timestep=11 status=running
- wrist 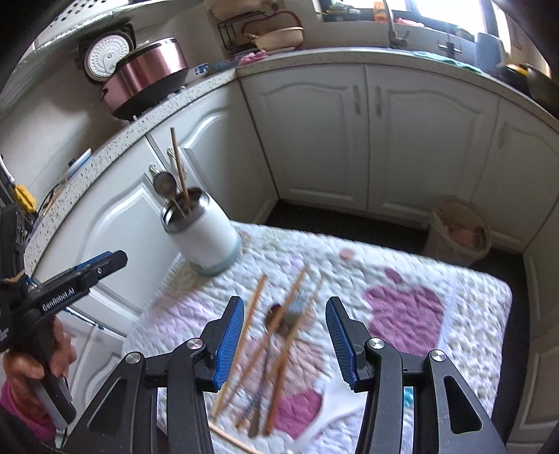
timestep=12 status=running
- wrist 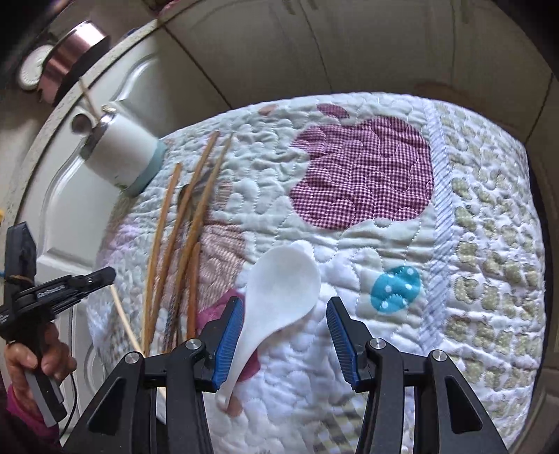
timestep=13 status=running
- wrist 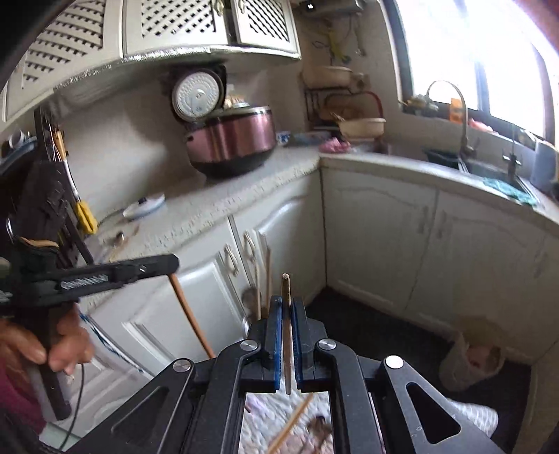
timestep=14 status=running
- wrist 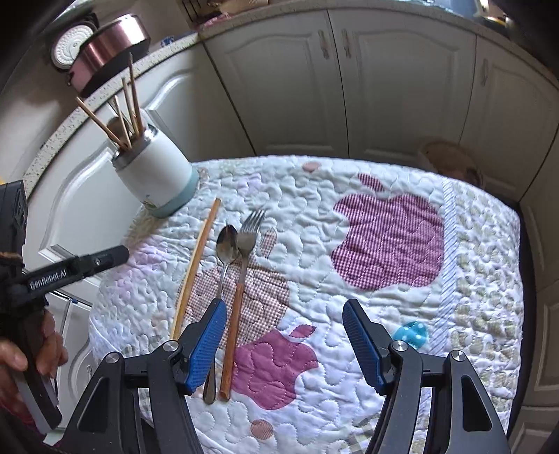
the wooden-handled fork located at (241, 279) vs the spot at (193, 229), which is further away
I think the spot at (193, 229).
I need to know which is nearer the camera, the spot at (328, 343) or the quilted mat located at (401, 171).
It's the spot at (328, 343).
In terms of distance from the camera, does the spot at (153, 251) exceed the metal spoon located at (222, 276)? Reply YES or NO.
YES
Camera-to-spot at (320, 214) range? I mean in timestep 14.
232 millimetres, roughly.
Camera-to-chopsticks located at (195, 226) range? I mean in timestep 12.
Approximately 185 millimetres.
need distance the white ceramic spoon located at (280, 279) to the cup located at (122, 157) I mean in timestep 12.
Around 277 millimetres, point to point.
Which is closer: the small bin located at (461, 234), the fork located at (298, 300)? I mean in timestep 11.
That would be the fork.
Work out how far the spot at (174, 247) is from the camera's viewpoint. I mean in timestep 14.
Approximately 271 millimetres.
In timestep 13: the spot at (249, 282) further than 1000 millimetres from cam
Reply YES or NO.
NO
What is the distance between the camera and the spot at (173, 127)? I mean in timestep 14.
Roughly 537 millimetres from the viewpoint.
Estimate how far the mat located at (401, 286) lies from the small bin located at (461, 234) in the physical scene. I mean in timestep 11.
~630 millimetres
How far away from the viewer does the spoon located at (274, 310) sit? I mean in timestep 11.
Looks like 288 millimetres.
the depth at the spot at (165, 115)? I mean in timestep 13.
The spot at (165, 115) sits about 668 millimetres away.
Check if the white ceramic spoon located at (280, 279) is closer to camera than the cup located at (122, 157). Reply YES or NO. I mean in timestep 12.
YES
